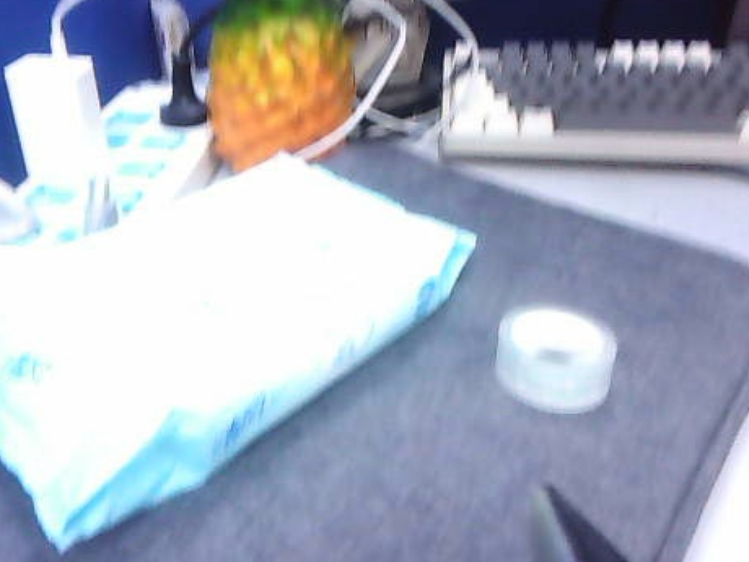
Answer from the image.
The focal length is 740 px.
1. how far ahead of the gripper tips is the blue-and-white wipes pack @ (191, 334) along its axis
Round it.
Roughly 15 cm.
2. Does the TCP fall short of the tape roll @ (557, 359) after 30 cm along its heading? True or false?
False
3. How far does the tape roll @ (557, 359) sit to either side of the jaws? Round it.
Roughly 11 cm to the right.
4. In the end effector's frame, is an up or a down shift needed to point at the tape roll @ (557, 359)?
In the end effector's frame, pointing straight at the tape roll @ (557, 359) requires the gripper to move down.
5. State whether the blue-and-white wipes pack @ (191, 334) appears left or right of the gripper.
Going by the photo, left.
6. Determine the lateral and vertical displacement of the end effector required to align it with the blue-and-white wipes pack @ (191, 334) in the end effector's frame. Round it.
You'd move 4 cm to the left and 9 cm down.
